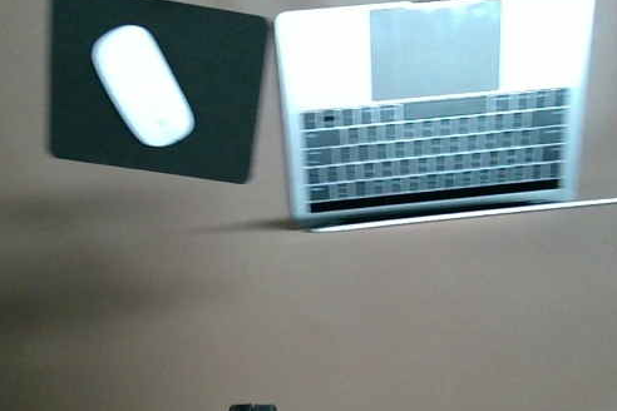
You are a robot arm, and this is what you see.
[request] Between the laptop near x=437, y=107 and the white mouse, which one has the shorter length in reality?
(A) the white mouse
(B) the laptop
[reply] (A)
[request] To reach the white mouse, does the laptop need to go left or right, judging by the image?
(A) left
(B) right
[reply] (A)
